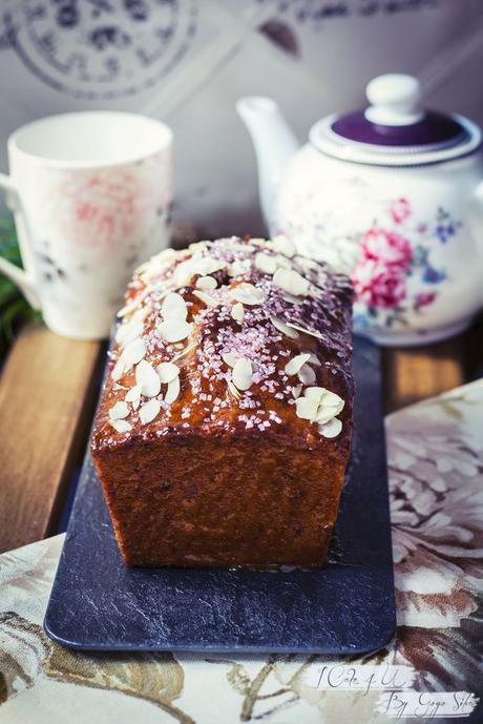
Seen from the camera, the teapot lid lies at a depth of 622 millimeters.
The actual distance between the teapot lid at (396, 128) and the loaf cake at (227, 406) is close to 208 millimeters.
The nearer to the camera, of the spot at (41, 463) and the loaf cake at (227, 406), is the loaf cake at (227, 406).
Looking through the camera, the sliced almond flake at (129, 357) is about 513 millimeters away.
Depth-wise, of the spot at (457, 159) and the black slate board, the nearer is the black slate board.
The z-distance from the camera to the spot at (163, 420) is 487 millimeters.
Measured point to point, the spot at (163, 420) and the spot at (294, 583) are 89 millimeters apart.
